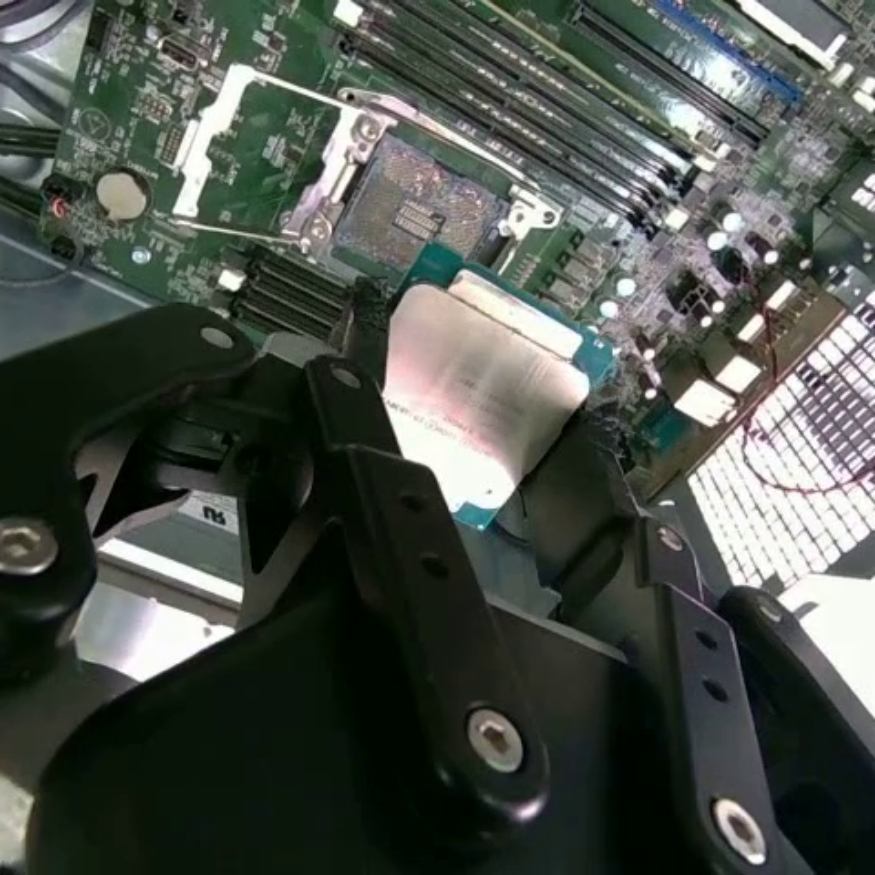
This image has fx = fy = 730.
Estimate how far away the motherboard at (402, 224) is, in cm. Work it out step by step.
Real size ≈ 32.8 cm
Opposite edges: (42, 224), (810, 224)
Apparent size = 810 - 42 = 768 px
Depth = focal length * real size / apparent size = 730 * 32.8 / 768 = 31.2 cm
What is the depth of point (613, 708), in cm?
8.3
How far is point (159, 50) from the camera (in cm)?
27.1
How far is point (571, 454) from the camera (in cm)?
14.7
